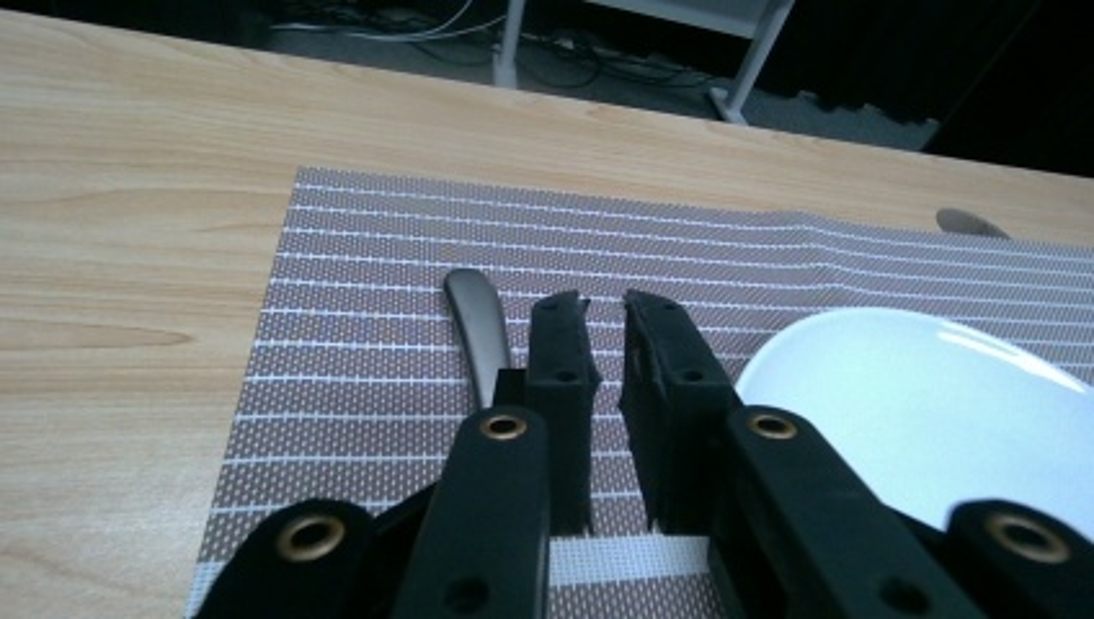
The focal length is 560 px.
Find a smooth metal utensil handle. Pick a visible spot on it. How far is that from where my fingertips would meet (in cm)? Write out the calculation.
Where the fingertips would meet: pixel (595, 347), depth ≈ 11.4 cm
Smooth metal utensil handle: pixel (468, 290), depth ≈ 19.3 cm
Ahead = object depth − fingertip depth = 19.3 − 11.4 = 7.9 cm
Right of the fingertips ≈ -3.7 cm
Down from the fingertips ≈ -1.5 cm
Total distance = √(ahead² + right² + down²) = √(7.9² + (-3.7)² + (-1.5)²) = 8.9 cm
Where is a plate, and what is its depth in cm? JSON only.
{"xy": [950, 416], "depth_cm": 20.6}
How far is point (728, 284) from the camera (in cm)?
23.6
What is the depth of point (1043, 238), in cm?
33.3
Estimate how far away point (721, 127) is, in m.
0.331
